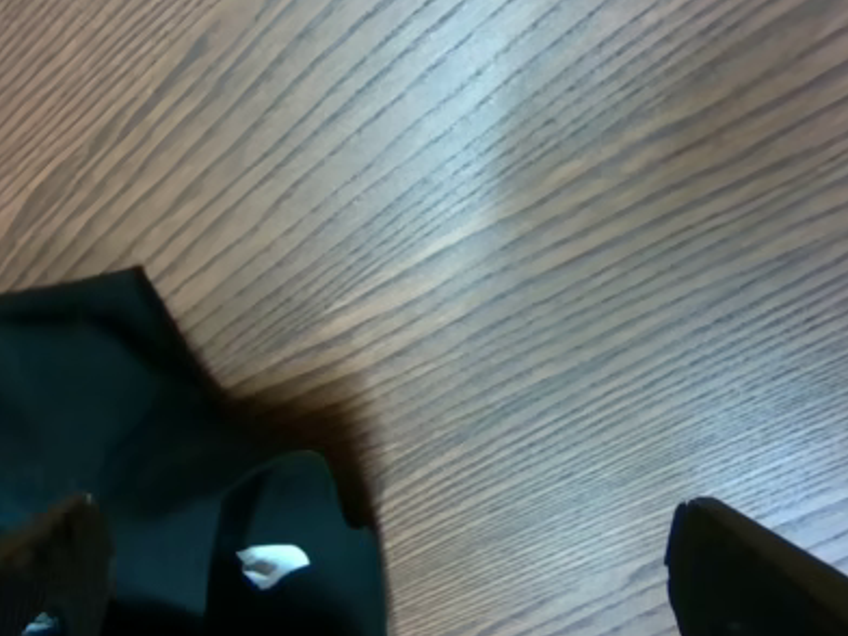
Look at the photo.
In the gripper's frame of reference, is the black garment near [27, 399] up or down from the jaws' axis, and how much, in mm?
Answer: down by 105 millimetres
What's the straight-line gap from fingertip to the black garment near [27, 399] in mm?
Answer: approx. 264 millimetres
